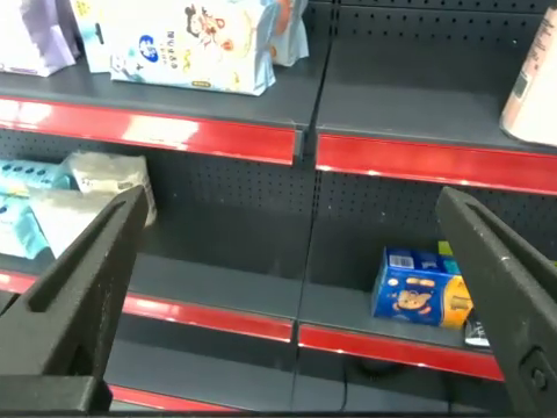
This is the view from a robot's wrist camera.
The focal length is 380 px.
What's the camera depth reading for pixel (492, 95)? Tell me briefly.
49.1 centimetres, roughly.
Depth of pixel (313, 375) from the viewer? Tell me briefly.
102.1 centimetres.
Estimate how far from the lens pixel (311, 380) is. Answer in a sentence.
I'd estimate 101.4 centimetres.
Let me know whether pixel (267, 381) is farther from the camera than 72 centimetres. Return a boolean.
True
Which is the closer of the two, pixel (110, 125) or pixel (306, 276)? Answer in a sentence.
The nearer one is pixel (110, 125).
How far from the camera would you say pixel (34, 343) is? Answer in a sentence.
I'd say 6.7 centimetres.
